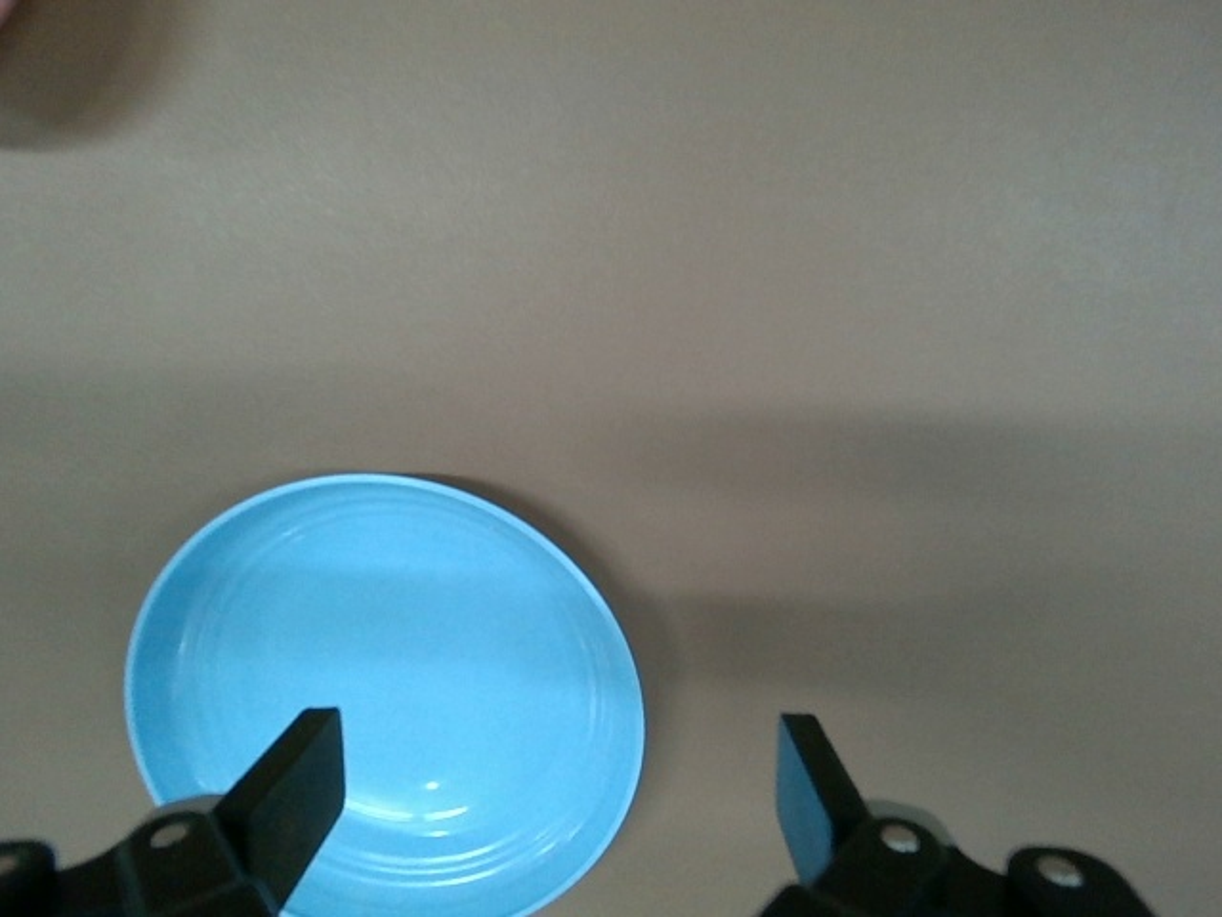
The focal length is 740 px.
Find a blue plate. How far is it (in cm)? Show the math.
Location: (392, 600)
Opposite edges: (126, 695), (640, 695)
Span in pixels = 640 − 126 = 514 px
True span ≈ 19.8 cm
Distance = focal length × true span / span in pixels = 740 × 19.8 / 514 = 28.5 cm
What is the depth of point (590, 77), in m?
0.254
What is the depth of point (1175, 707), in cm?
30.0
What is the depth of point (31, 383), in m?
0.278
